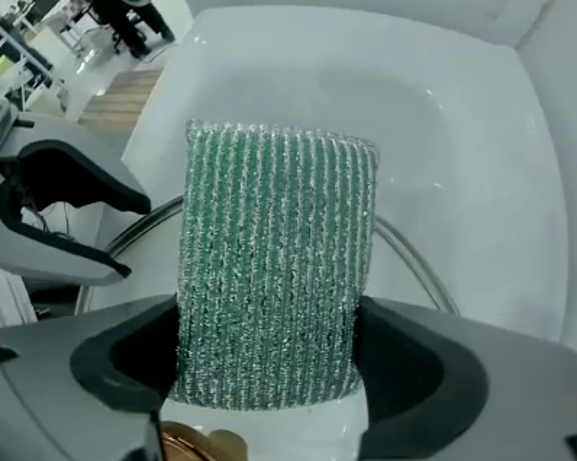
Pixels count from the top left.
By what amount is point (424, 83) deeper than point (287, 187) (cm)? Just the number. 8.4
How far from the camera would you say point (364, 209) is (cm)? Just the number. 8.2
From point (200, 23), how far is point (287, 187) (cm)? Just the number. 26.9
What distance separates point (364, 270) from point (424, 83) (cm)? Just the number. 20.0
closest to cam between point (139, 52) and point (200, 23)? point (200, 23)
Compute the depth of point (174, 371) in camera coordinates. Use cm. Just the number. 7.6
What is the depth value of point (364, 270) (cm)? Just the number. 8.2
